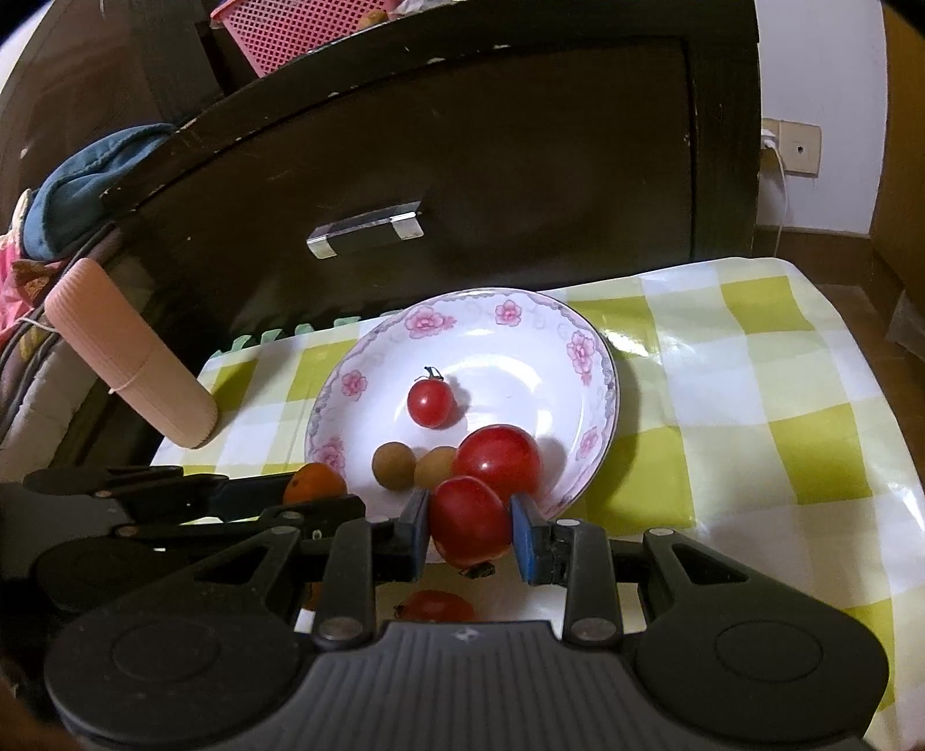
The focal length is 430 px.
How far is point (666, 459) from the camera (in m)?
0.21
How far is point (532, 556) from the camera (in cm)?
10.2
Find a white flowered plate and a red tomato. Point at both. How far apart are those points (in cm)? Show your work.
White flowered plate: pixel (518, 358), depth ≈ 27.5 cm
Red tomato: pixel (499, 454), depth ≈ 19.3 cm
Difference across the image ≈ 5.5 cm
Depth difference = 27.5 - 19.3 = 8.2 cm
Total distance = √(difference across the image² + depth difference²) = √(5.5² + 8.2²) = 9.9 cm
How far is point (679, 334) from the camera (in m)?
0.25
